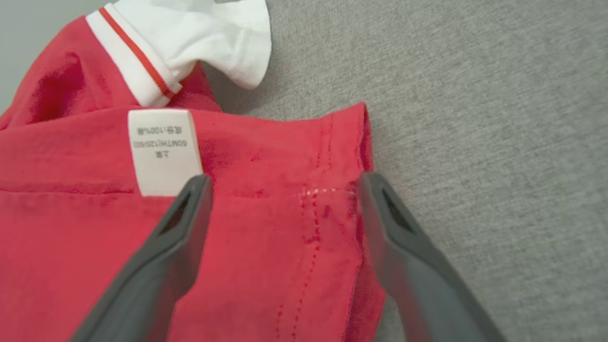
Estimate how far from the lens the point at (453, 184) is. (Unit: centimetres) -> ~12.7 centimeters
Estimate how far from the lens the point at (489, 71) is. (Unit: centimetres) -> ~14.1 centimeters
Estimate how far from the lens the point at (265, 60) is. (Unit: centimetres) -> ~17.9 centimeters
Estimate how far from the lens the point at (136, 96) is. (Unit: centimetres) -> ~16.0 centimeters
